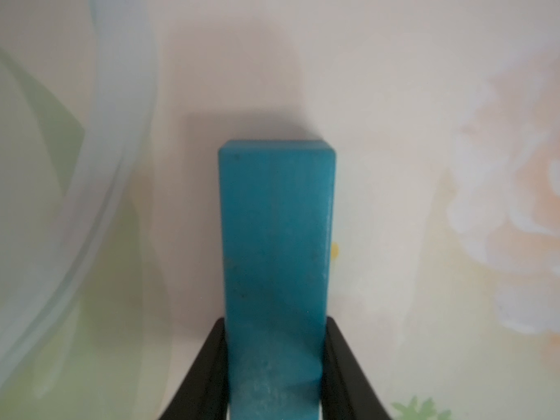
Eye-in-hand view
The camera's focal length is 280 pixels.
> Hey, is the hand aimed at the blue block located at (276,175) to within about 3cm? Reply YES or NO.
NO.
